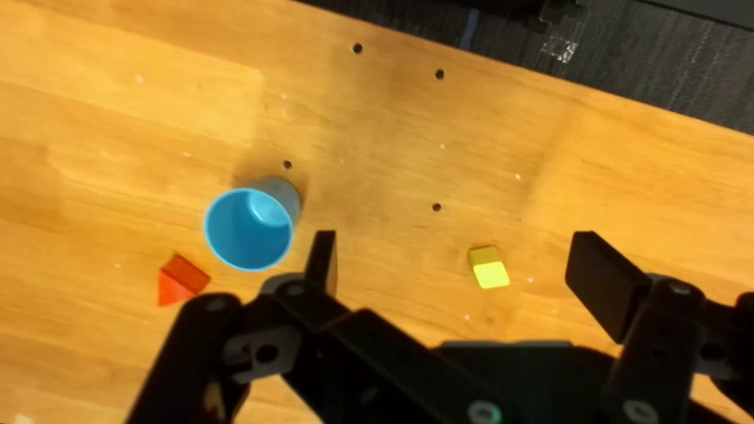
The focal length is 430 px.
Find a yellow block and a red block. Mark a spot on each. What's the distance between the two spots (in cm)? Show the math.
Yellow block: at (489, 268), depth ≈ 44.3 cm
Red block: at (181, 280), depth ≈ 46.2 cm
Offset in the image plane ≈ 32.4 cm
Depth offset = 46.2 − 44.3 = 1.9 cm
Distance = √(offset in the image plane² + depth offset²) = √(32.4² + 1.9²) = 32.5 cm
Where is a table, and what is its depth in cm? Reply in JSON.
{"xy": [383, 147], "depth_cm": 43.6}
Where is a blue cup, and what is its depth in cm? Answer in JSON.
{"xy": [253, 225], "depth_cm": 45.4}
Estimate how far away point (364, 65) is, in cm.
41.3
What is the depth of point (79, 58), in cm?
42.6
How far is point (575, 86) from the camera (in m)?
0.41
